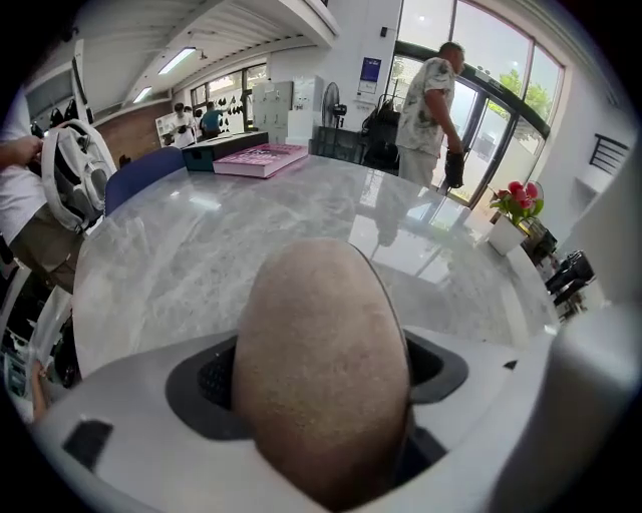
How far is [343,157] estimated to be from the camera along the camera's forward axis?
2552mm

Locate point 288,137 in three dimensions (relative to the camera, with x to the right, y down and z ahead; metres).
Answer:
(-0.605, -2.171, 2.337)

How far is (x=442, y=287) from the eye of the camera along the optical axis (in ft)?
0.472

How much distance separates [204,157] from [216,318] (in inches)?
15.88

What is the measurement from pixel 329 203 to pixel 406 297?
172mm

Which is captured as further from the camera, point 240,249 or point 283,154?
point 283,154

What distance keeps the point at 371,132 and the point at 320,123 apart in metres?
1.239

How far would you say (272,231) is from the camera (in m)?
0.176

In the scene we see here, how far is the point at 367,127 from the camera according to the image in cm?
212.1

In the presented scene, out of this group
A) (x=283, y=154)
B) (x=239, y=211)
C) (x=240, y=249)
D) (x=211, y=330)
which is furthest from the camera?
(x=283, y=154)

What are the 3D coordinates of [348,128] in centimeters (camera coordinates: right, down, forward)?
(50.8, -236.9, 231.0)

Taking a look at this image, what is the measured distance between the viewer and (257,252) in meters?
0.153

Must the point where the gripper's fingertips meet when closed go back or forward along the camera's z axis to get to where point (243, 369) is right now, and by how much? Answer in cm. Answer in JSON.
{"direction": "back", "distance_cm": 3.6}

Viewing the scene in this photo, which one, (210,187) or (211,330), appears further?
(210,187)

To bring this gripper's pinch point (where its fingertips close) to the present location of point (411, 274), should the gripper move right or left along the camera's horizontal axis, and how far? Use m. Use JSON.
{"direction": "right", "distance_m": 0.093}

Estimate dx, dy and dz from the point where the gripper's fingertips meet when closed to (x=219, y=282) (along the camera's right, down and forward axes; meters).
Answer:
(-0.104, -0.028, 0.015)

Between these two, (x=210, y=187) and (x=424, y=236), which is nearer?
(x=424, y=236)

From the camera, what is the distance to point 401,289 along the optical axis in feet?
0.456

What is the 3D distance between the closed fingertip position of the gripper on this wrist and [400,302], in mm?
70

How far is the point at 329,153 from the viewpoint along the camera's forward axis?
2.567m

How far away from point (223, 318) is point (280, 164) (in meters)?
0.333

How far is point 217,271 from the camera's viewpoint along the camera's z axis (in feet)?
0.434

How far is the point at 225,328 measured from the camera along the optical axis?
0.100m

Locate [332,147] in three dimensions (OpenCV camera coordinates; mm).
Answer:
(212, -2044, 2506)

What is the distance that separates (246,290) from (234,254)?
0.154 ft

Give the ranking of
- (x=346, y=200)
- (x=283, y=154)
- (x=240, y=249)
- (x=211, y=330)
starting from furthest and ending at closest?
(x=283, y=154), (x=346, y=200), (x=240, y=249), (x=211, y=330)

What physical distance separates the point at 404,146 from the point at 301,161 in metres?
0.944
